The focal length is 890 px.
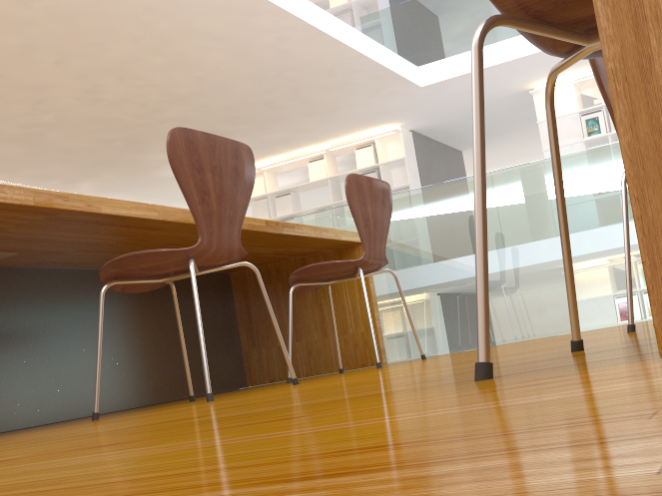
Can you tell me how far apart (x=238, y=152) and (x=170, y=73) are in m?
6.11

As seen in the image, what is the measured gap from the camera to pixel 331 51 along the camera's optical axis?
8221mm

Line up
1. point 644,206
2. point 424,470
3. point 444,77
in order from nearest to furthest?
point 424,470 → point 644,206 → point 444,77

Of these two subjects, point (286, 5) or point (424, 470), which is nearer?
point (424, 470)

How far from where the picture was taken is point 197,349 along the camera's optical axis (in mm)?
3974

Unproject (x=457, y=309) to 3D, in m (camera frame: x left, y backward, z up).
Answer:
(-0.57, -3.93, -0.28)

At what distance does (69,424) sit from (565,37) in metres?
1.77

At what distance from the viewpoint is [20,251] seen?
291 cm

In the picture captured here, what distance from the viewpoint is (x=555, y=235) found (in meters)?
3.78

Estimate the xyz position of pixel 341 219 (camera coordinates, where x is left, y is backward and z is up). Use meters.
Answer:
(-0.05, -4.18, 0.13)

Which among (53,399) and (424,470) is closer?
(424,470)

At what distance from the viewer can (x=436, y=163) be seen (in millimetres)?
11630

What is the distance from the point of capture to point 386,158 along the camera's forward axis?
1106cm

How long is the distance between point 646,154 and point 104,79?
8.13 meters

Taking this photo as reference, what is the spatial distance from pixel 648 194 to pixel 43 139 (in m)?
9.58

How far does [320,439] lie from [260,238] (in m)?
2.96

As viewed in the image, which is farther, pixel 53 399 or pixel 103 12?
pixel 103 12

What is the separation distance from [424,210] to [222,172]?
70.1 inches

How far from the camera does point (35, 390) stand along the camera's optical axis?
3.13 meters

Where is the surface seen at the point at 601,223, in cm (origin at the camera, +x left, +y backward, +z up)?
(-115, -370, 11)

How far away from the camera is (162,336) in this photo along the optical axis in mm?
3785

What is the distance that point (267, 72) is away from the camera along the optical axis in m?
8.53

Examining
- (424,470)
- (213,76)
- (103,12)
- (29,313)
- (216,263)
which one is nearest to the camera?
(424,470)
